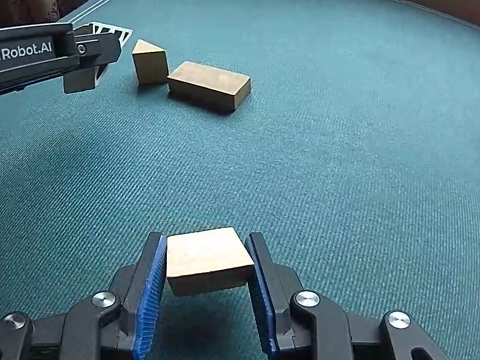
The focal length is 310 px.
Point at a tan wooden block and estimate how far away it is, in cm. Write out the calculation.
Location: (208, 260)
Edge pixels: (166, 268), (249, 255)
Size in the image = sqrt((249 - 166)^2 + (268 - 255)^2) = 84 px
Real size ≈ 2.9 cm
Depth = focal length * real size / size in the image = 310 * 2.9 / 84 = 10.7 cm
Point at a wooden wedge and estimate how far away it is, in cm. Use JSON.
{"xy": [150, 62], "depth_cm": 23.9}
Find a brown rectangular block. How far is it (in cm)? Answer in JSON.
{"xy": [210, 85], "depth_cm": 22.1}
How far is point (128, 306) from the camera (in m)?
0.073
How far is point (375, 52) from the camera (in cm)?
27.2
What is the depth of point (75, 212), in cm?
17.1
